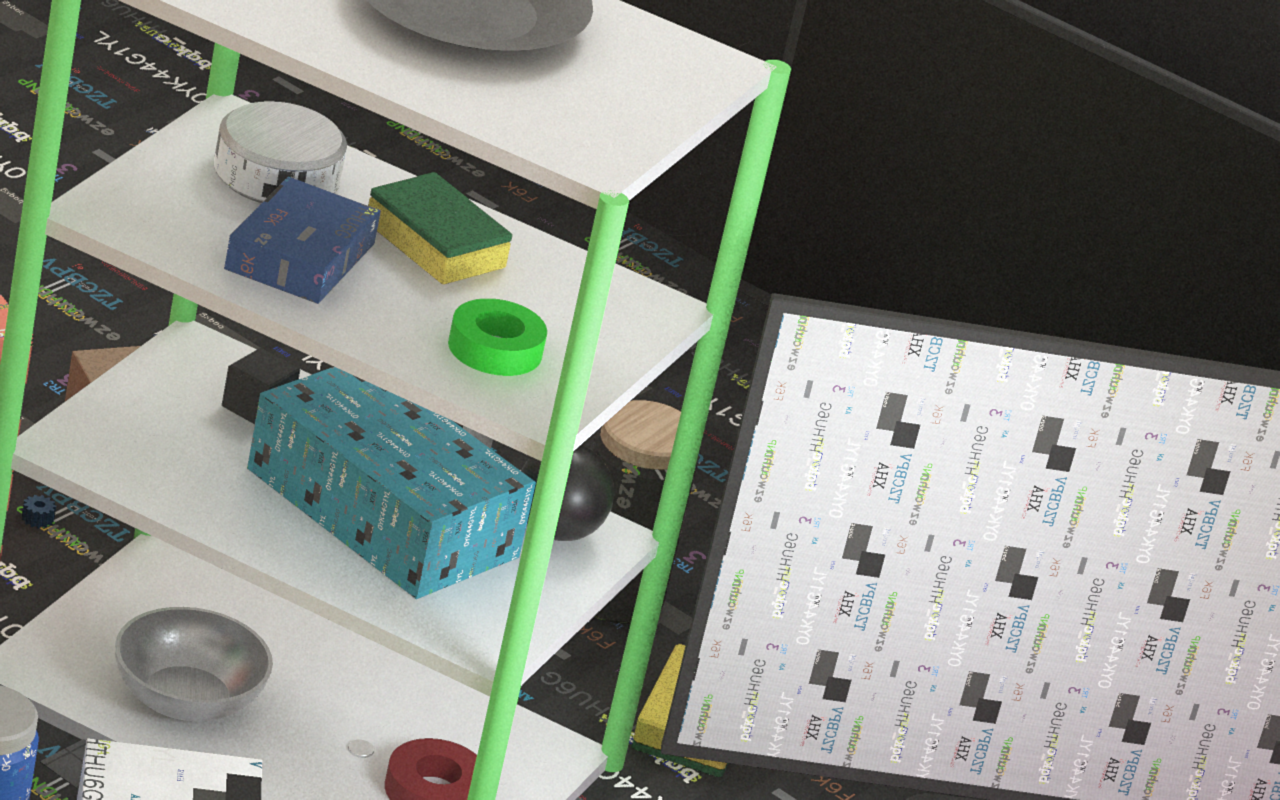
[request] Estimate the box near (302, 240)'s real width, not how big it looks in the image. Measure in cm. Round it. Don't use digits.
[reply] Eight centimetres
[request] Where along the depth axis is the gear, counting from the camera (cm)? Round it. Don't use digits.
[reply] Three hundred thirty-five centimetres
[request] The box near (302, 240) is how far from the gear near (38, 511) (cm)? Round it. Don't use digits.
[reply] Forty-eight centimetres
